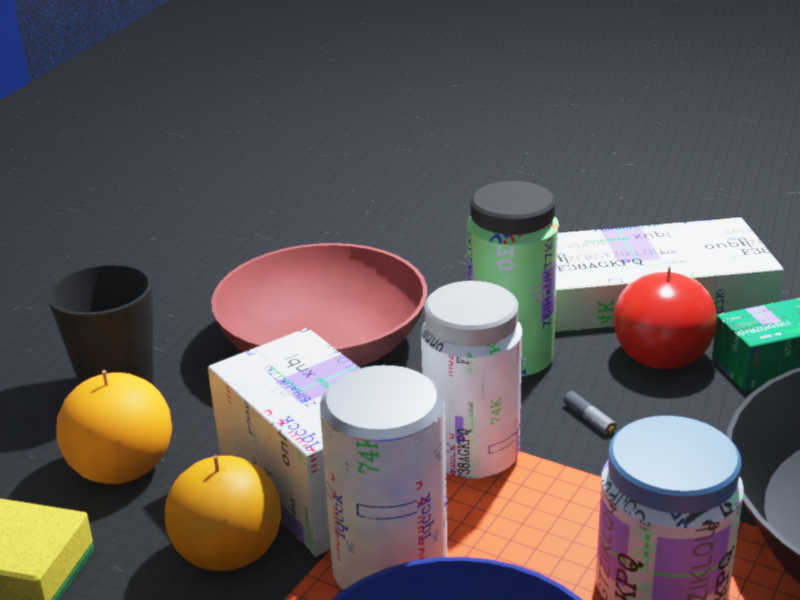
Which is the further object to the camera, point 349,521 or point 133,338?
point 133,338

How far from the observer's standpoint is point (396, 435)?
0.613 meters

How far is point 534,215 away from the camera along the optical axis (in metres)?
0.804

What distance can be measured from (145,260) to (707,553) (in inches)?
23.29

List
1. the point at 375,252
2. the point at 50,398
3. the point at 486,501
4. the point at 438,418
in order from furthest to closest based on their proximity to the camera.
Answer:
1. the point at 375,252
2. the point at 50,398
3. the point at 486,501
4. the point at 438,418

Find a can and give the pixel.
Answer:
(383, 470)

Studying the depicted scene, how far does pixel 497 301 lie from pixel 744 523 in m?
0.198

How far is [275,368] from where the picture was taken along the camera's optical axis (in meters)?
0.750

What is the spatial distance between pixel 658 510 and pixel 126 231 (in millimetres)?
637

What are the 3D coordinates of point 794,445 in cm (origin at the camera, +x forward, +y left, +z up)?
(77.5, -25.2, -9.3)

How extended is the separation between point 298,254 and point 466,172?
280 mm

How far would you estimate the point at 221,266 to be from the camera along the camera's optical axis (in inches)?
40.66

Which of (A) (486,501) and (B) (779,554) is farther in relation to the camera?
(A) (486,501)

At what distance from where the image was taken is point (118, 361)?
32.71 inches

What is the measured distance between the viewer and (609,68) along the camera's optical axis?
142.4 cm

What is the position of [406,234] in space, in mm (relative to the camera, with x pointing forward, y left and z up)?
(1073, -6, 58)

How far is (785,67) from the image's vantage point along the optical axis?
140.7cm

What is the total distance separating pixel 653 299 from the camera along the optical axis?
84.1 cm
